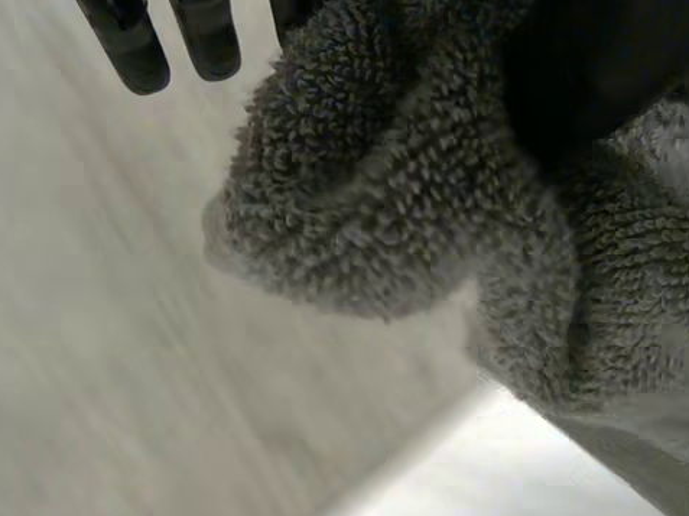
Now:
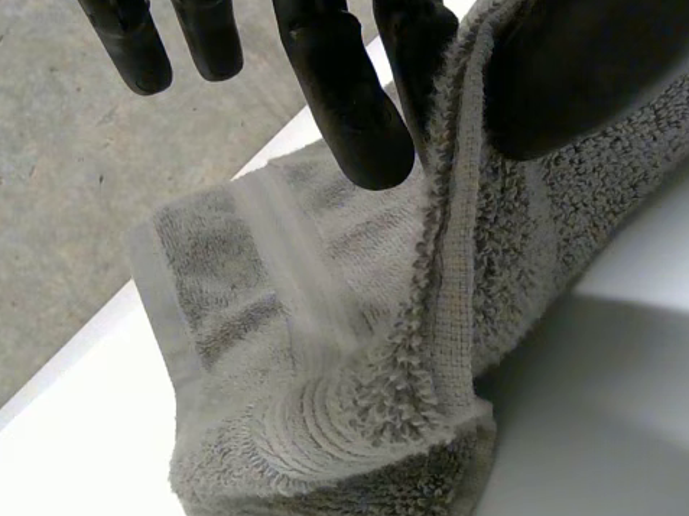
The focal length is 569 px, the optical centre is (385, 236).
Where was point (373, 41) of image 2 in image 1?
[419, 445]
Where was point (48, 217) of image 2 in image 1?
out of view
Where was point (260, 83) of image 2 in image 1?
[278, 487]
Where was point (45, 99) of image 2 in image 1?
[10, 498]
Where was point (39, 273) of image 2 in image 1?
out of view
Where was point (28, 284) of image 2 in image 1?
out of view
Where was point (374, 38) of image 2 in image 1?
[421, 440]
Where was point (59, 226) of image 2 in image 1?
out of view
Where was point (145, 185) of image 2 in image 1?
out of view
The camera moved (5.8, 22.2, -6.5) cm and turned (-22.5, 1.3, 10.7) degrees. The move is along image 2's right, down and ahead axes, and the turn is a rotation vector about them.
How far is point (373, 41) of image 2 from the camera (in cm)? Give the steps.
Same point in image 1: (419, 445)
Lens distortion: small
With the camera's turn undone = (419, 445) rotated by (22.5, -1.3, -10.7) degrees = (420, 206)
Shift in y = 206 - 41 = 165 px
Pixels from centre = 206 - 236 = -30 px
Depth = (focal length × move down - pixels from centre × move ahead) / shift = (569 × 22.2 - (-30) × (-6.5)) / 165 = (12631.8 - 195) / 165 = 12436.8 / 165 = 75.4 cm
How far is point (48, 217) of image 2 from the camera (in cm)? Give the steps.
Same point in image 1: out of view, so can't triangulate
Depth ≈ 59.8 cm
